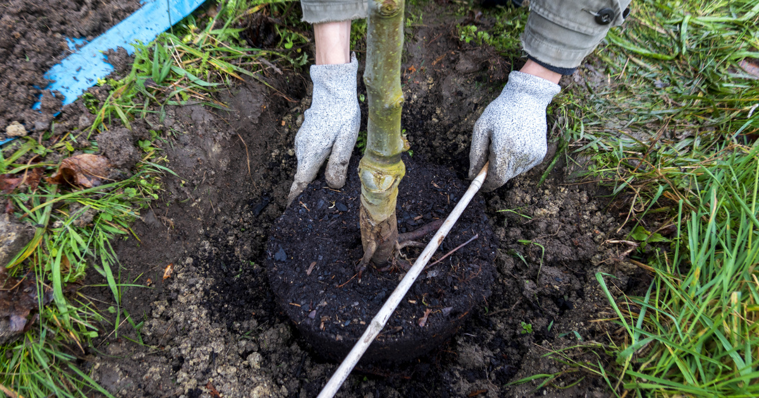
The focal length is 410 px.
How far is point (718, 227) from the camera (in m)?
0.405
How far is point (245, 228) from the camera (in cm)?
51.6
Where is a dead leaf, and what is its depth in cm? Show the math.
Location: (82, 170)
Edge pixels: (47, 179), (109, 166)
Span in the image = sqrt((109 - 47)^2 + (179 - 166)^2) = 63 px
True span: about 6.6 cm
Depth = focal length * true span / span in the image = 410 * 6.6 / 63 = 43.0 cm
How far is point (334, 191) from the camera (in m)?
0.490
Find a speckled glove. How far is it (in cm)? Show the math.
Location: (327, 126)
Edge pixels: (288, 204), (353, 54)
Span in the image = sqrt((353 - 288)^2 + (204 - 54)^2) = 163 px
True span: about 20.2 cm
Depth = focal length * true span / span in the image = 410 * 20.2 / 163 = 50.8 cm
